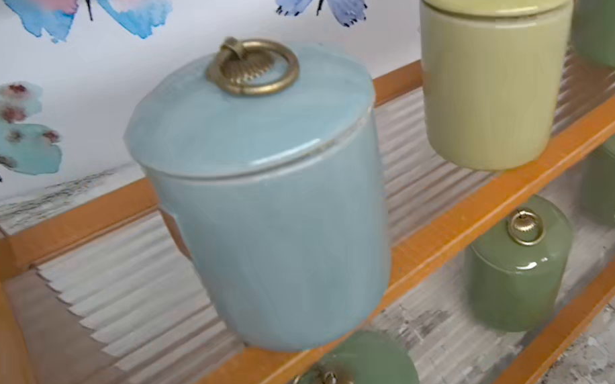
**Question:** In this picture, how far from the camera is pixel 30,158? Round it. Reply in plain English.
**Answer:** From where the picture was taken, pixel 30,158 is about 54 cm away.

**Question:** What's the depth of pixel 166,210 in this frame? Round it. Reply in plain English.
**Answer:** Pixel 166,210 lies at roughly 16 cm from the camera.

**Question:** For pixel 50,150 and pixel 464,205, which is farther from the camera? Reply in plain English.
**Answer:** Of the two, pixel 50,150 and pixel 464,205, the farther is pixel 50,150.

**Question:** Could you estimate how far pixel 478,133 is from the camera? Round it. Reply in plain English.
**Answer:** The range from the camera to pixel 478,133 is 23 cm.

